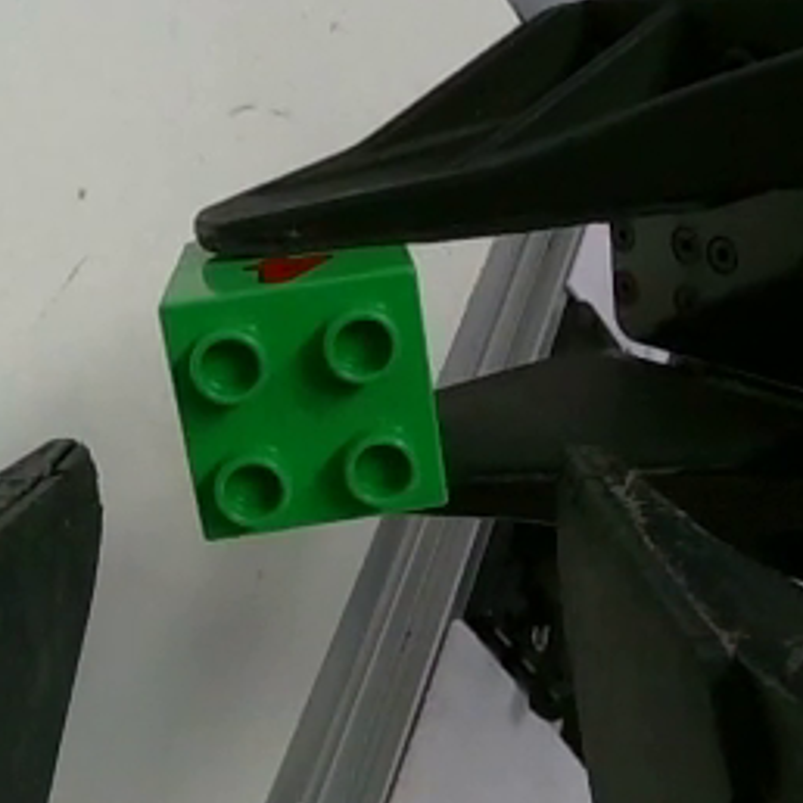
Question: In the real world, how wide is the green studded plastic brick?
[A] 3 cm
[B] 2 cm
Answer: [A] 3 cm

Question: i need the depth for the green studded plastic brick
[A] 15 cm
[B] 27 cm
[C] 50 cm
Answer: [A] 15 cm

